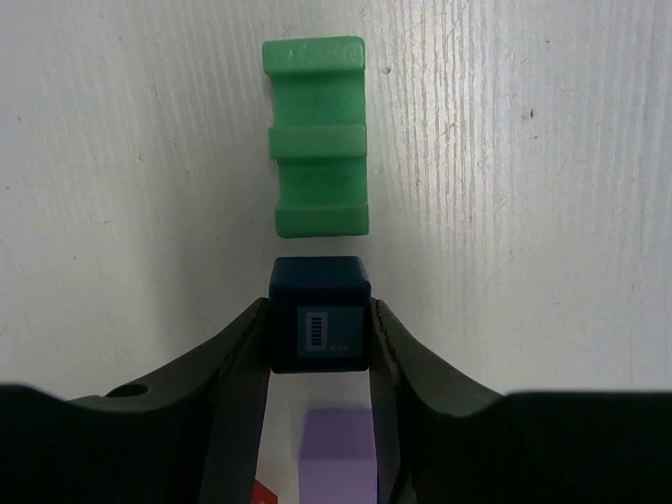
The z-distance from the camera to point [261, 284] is 18 cm.
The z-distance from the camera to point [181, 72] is 16 cm.
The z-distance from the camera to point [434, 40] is 15 cm.
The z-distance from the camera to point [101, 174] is 17 cm.
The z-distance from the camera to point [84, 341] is 19 cm.
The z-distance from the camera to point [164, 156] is 17 cm.
